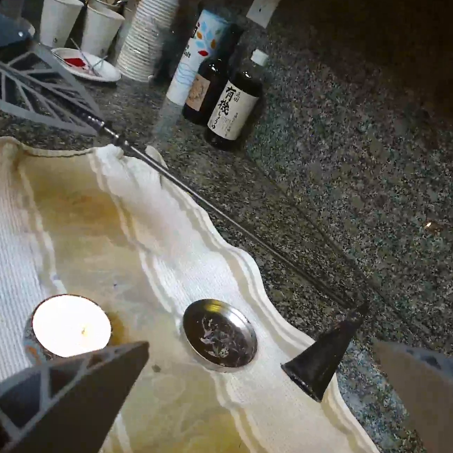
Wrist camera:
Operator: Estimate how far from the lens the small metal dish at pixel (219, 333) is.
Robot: Looks like 34.3 cm.
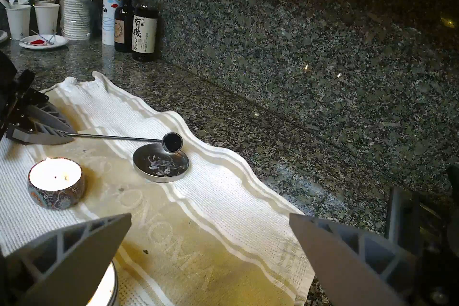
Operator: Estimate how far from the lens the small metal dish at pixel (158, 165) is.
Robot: Looks like 34.2 cm.
